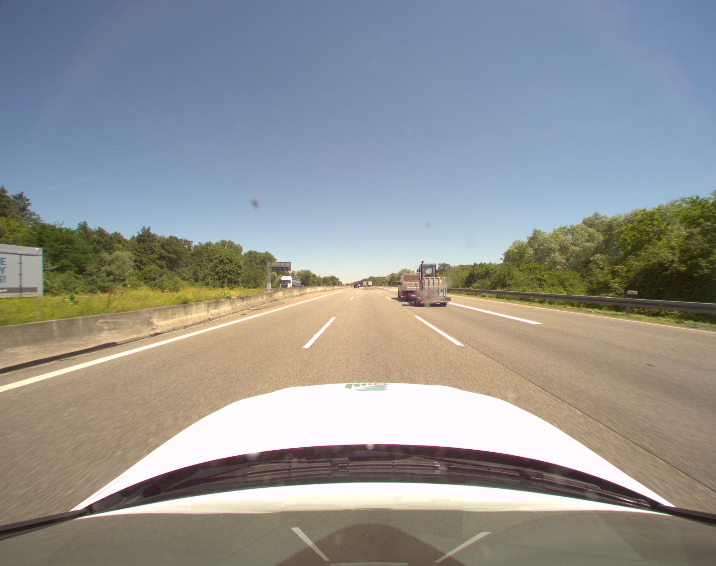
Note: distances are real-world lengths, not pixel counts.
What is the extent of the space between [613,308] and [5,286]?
3237 cm

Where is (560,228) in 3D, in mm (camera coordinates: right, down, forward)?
(39351, -10406, 53449)

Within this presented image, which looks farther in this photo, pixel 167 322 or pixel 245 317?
pixel 245 317

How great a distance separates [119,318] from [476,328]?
10.6 meters

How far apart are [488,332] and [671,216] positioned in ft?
43.9

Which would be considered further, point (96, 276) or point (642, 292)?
point (96, 276)

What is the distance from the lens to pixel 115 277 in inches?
1425

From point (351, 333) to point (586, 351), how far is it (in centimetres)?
560

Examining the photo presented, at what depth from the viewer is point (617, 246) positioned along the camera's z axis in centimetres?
1699

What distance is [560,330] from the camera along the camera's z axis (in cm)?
809

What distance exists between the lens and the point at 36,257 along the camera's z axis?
53.3 feet

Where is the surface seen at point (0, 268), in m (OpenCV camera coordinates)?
(-19.81, -0.69, 14.66)

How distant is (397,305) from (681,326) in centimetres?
1208

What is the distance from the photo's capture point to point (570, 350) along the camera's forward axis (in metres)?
5.83

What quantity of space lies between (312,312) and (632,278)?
1686 centimetres

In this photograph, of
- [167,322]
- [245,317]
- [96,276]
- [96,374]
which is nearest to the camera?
[96,374]

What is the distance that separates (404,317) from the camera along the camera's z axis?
37.8 ft

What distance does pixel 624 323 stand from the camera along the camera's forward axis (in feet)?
30.0

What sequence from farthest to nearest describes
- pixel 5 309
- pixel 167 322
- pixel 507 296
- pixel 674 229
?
pixel 507 296
pixel 674 229
pixel 167 322
pixel 5 309

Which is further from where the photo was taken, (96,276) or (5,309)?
(96,276)

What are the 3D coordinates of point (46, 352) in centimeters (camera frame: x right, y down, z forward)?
(-659, 147, 558)

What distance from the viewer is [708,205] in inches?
466

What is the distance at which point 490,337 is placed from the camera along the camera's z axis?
282 inches
